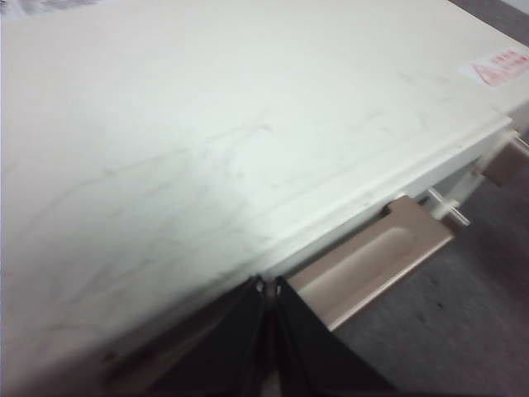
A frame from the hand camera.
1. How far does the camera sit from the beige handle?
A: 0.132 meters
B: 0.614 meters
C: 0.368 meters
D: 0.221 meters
A: 0.132 meters
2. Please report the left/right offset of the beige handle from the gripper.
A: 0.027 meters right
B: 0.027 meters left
A: 0.027 meters right
